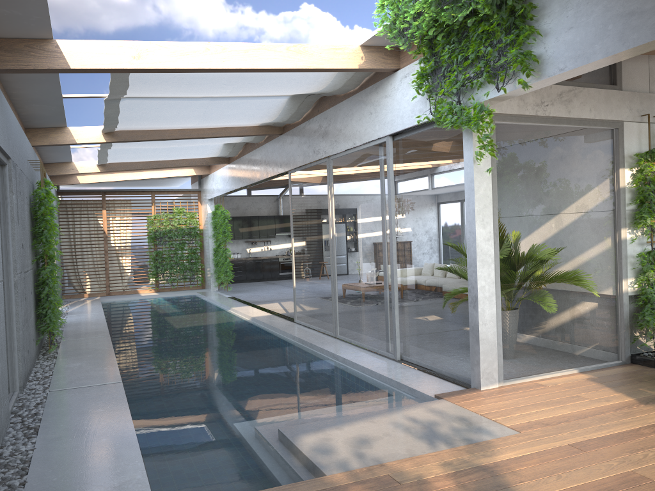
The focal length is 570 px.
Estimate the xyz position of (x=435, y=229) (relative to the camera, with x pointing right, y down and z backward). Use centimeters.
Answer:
(117, -17, -617)

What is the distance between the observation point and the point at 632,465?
361 centimetres

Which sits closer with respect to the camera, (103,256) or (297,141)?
(297,141)

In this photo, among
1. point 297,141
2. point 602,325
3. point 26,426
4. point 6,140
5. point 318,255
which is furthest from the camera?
point 297,141

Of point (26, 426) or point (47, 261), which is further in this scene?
point (47, 261)

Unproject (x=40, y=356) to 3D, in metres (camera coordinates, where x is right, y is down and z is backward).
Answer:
(-4.02, 1.56, -7.95)

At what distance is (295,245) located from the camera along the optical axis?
32.9ft

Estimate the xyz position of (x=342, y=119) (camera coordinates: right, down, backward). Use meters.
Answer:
(0.21, -1.78, -7.99)

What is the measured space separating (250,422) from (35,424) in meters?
1.86

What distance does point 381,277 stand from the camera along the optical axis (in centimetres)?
717

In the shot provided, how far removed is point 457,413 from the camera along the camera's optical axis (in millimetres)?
4782

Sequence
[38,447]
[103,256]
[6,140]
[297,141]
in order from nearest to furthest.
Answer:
1. [38,447]
2. [6,140]
3. [297,141]
4. [103,256]

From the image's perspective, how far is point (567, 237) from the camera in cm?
591

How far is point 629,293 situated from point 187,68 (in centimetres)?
526

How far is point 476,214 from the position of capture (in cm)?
538

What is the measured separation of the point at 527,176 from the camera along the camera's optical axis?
224 inches

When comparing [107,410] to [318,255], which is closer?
[107,410]

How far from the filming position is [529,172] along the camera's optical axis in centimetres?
571

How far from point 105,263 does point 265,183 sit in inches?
215

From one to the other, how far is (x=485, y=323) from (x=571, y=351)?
1.22 m

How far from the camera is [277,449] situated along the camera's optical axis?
4.34 meters

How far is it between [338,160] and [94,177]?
9.58 meters

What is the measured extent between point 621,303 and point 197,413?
4613mm
